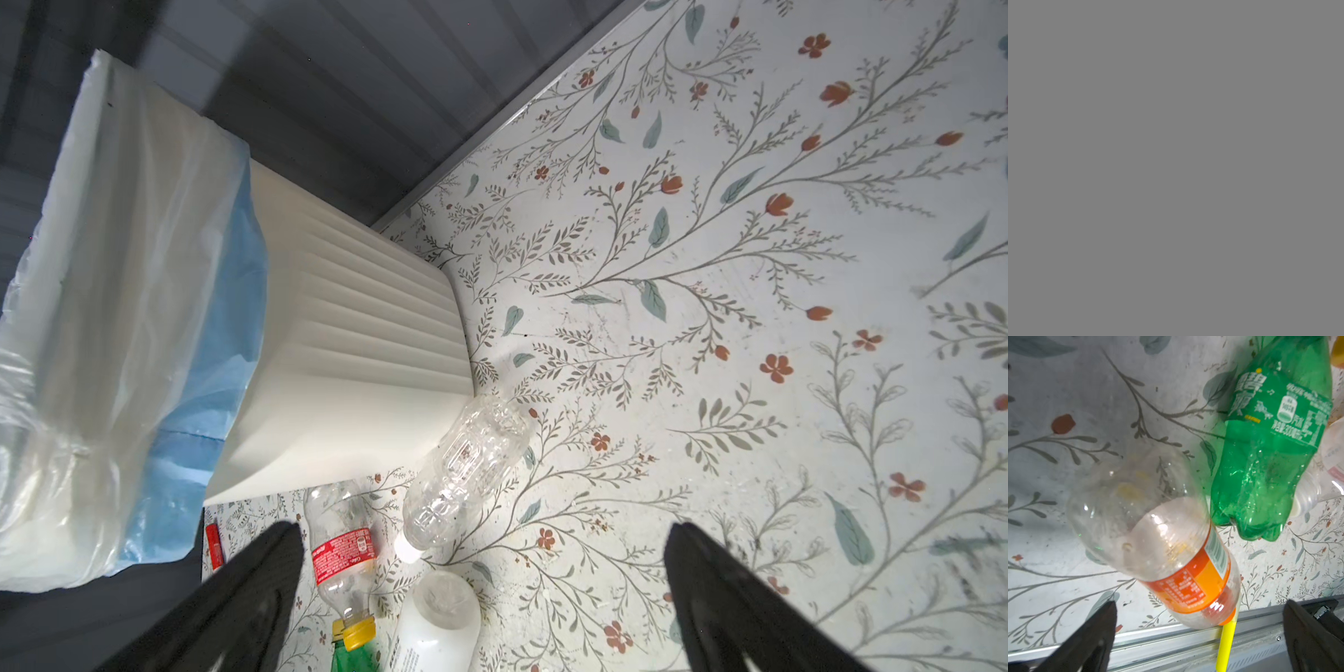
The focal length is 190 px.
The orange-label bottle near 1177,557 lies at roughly 0.089 m from the camera.
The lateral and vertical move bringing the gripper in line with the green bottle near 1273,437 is 0.048 m to the right and 0.069 m up.
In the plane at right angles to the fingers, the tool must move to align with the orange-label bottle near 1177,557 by 0.009 m to the left and 0.027 m up.
